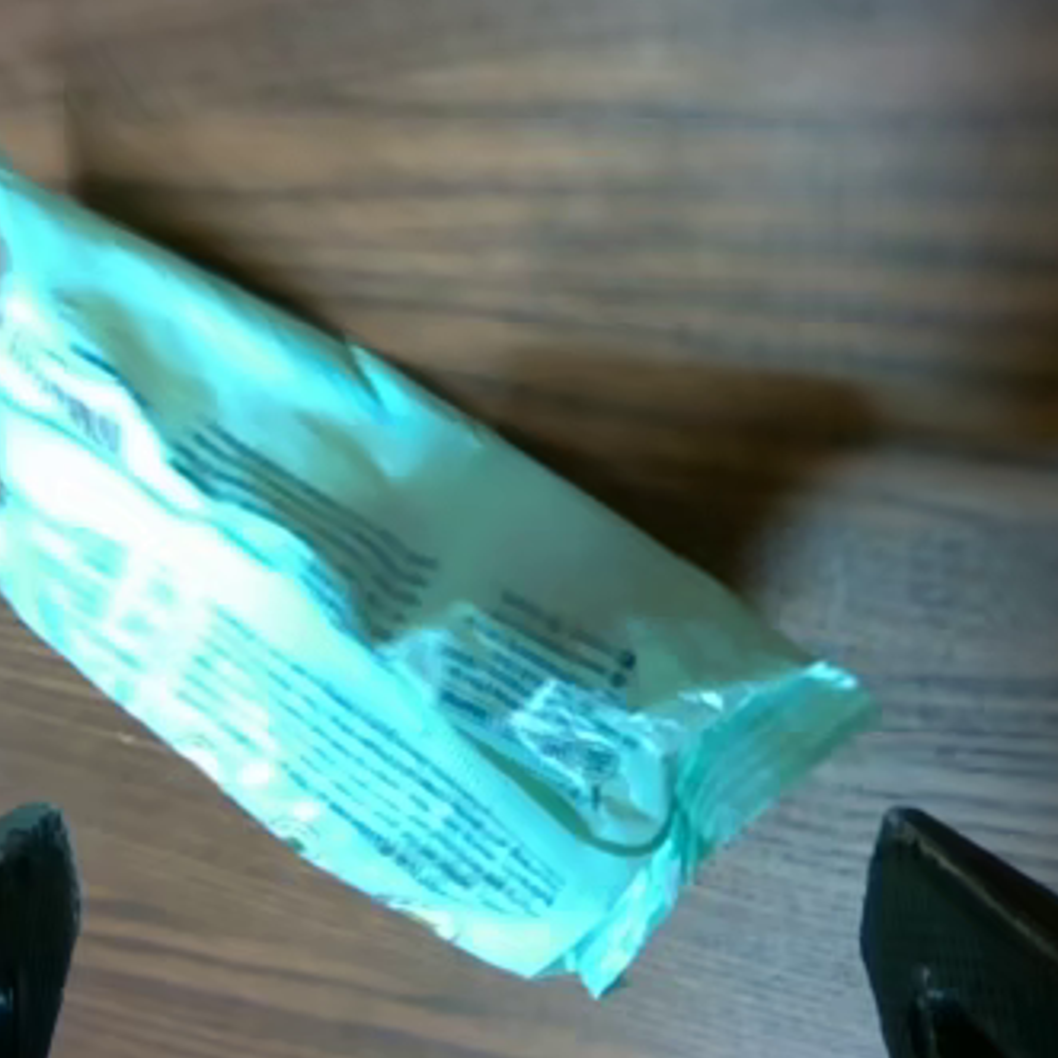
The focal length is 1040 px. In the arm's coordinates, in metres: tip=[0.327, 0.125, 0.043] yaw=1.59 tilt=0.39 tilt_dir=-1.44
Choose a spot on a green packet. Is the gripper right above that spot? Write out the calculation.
Green packet: at (484, 698)
Spot straight below the gripper: (542, 717)
Gap right in the picture ≈ -0.007 m
Gap up in the picture ≈ 0.001 m
Picture right, in the arm's axes = (cos(yaw), sin(yaw)) = (cos(1.59), sin(1.59)) = (-0.019, 1.000)
Picture up, in the arm's axes = (-sin(yaw), cos(yaw)) = (-1.000, -0.019)
Move = gap right * picture right + gap up * picture up = -0.007 * (-0.019, 1.000) + 0.001 * (-1.000, -0.019) = (-0.001, -0.007) m
New position = tip + move = (0.327, 0.125) + (-0.001, -0.007) = (0.326, 0.118) m
Distance to move = sqrt((-0.001)^2 + (-0.007)^2) = 0.007 m
Lined up (within 0.02 m)? 0.007 < 0.02, so yes
